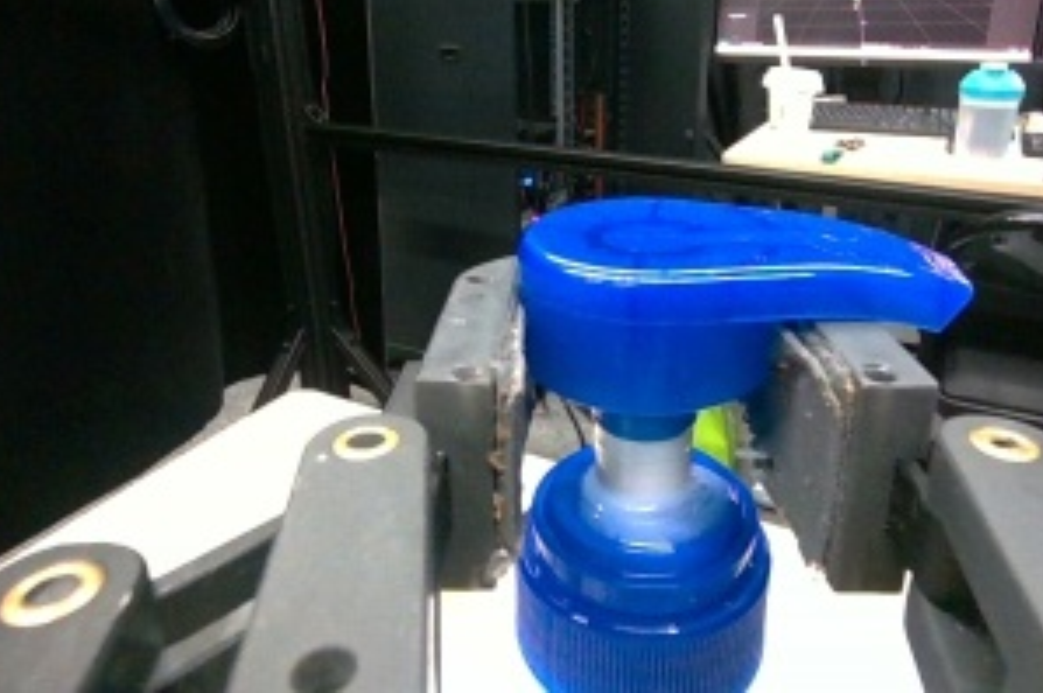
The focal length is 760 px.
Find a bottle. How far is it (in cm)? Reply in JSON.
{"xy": [992, 89], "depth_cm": 112.1}
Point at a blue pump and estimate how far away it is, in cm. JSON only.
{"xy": [666, 603], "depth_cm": 9.0}
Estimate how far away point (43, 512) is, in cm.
135.7
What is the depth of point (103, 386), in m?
1.421
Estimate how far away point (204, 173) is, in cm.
155.9
